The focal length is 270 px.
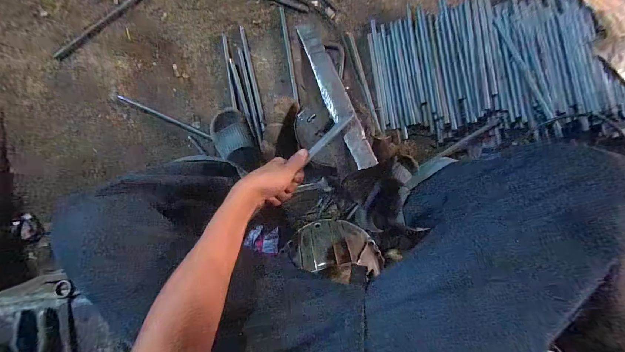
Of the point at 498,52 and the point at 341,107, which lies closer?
the point at 341,107

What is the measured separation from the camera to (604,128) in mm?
754

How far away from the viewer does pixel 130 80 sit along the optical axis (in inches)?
32.79

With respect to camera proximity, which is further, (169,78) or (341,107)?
(169,78)

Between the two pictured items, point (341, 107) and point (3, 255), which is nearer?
point (341, 107)

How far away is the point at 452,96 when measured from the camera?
82.1 centimetres

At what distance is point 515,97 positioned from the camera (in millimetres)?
779

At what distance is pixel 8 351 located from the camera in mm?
418

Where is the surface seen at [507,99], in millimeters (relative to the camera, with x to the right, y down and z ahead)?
(568, -223, 785)

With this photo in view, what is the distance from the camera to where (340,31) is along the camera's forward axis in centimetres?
87.0

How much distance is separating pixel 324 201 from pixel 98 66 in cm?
79.8

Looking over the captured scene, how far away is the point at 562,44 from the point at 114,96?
52.26 inches

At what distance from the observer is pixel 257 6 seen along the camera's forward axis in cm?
85.1

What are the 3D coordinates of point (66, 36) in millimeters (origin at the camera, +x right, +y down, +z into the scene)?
(-745, -422, 819)

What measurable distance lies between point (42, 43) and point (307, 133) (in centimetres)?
86.3

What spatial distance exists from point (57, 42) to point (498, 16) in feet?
4.365

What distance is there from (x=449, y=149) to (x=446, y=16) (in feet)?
1.352

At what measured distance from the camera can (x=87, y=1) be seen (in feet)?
2.718

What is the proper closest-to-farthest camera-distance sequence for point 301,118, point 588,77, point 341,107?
point 341,107 → point 301,118 → point 588,77

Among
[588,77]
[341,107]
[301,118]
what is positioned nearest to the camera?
[341,107]

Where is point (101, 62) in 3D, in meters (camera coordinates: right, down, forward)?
(-0.642, -0.344, 0.820)

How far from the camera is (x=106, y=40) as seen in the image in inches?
32.58

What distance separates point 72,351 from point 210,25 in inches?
33.58
